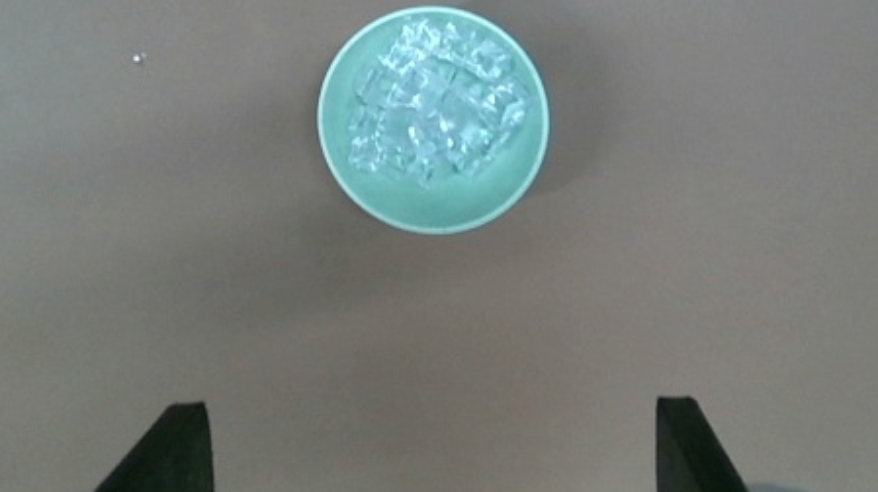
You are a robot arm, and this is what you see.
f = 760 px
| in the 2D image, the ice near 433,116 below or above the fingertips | above |
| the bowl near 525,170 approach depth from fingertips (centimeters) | 28.3 |
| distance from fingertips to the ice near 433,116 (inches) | 11.9 |
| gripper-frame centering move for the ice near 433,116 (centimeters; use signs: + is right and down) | (-1.7, -3.8) |
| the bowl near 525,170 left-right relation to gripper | right |
